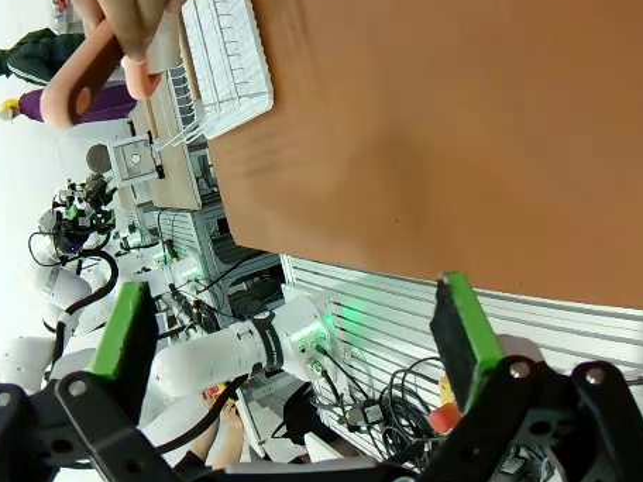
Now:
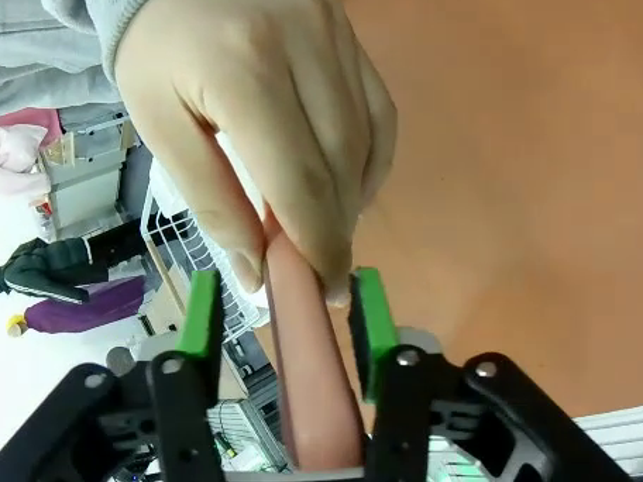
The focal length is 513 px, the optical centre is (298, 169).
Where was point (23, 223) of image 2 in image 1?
[36, 12]
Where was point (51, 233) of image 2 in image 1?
[62, 25]
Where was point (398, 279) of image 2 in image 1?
[314, 116]
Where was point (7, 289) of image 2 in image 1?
[8, 73]
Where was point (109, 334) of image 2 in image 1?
[94, 132]
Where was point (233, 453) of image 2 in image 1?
[176, 260]
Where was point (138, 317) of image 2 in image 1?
[127, 121]
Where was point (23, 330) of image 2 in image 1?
[14, 115]
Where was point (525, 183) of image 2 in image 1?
[412, 60]
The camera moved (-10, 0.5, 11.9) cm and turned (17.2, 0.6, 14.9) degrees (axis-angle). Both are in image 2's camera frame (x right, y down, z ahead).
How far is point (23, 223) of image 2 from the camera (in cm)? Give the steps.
Same point in image 1: (36, 12)
Lens distortion: too large to triangulate
Estimated depth ≈ 463.7 cm
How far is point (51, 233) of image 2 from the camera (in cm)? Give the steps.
Same point in image 1: (62, 25)
Lens distortion: too large to triangulate
Estimated depth ≈ 449.6 cm
